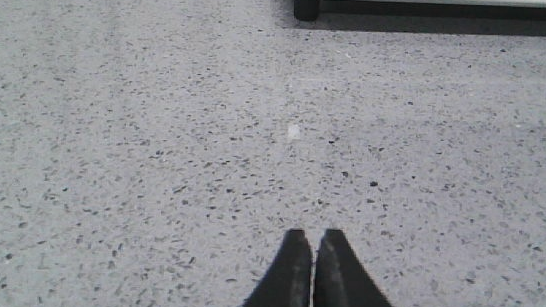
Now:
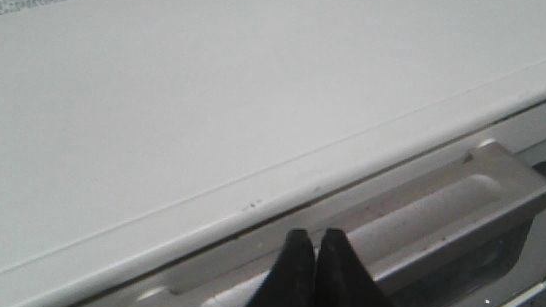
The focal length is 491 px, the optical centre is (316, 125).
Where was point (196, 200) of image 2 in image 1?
out of view
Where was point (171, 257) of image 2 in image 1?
out of view
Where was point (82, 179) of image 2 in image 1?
out of view
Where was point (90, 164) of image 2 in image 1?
out of view
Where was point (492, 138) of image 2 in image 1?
out of view
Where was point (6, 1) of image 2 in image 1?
out of view
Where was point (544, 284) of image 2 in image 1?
out of view
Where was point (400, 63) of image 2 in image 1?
out of view
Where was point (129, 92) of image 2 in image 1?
out of view
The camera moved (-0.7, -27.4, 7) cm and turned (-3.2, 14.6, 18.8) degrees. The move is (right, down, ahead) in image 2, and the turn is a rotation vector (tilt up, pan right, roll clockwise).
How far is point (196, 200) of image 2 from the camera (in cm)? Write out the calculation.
Same point in image 1: out of view, so can't triangulate
Depth ≈ 13.7 cm
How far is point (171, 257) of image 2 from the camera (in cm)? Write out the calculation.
Same point in image 1: out of view, so can't triangulate
Depth ≈ 12.7 cm
